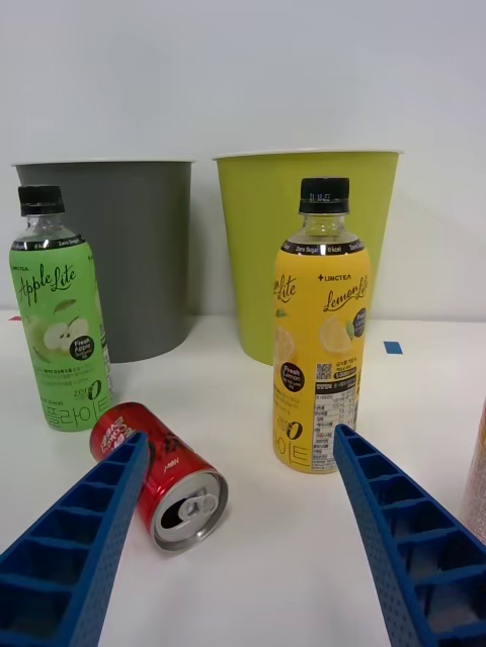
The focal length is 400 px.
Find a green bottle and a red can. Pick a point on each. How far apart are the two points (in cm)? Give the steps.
Green bottle: at (60, 324), depth ≈ 30.5 cm
Red can: at (163, 475), depth ≈ 22.5 cm
Offset across the image ≈ 12.9 cm
Depth offset = 30.5 - 22.5 = 8.0 cm
Total distance = √(offset across the image² + depth offset²) = √(12.9² + 8.0²) = 15.2 cm
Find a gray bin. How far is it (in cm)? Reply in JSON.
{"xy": [126, 254], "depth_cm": 43.0}
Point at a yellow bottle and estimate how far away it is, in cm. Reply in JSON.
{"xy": [319, 334], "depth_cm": 25.2}
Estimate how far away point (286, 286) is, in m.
0.254
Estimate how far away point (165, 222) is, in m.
0.449
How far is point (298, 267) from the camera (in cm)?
24.5
